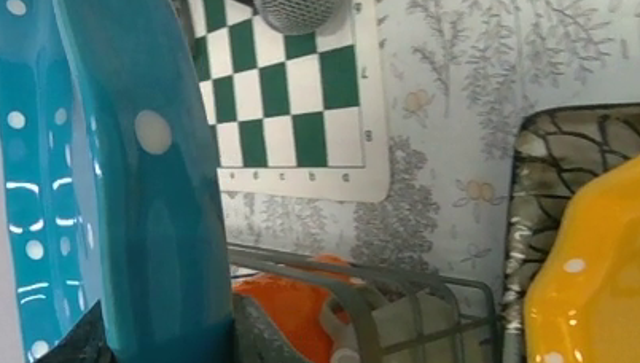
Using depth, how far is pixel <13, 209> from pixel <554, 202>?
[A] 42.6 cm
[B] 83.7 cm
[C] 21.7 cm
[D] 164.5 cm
C
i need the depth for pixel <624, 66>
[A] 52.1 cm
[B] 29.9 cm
B
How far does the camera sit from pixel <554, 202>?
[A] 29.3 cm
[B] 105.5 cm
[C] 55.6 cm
A
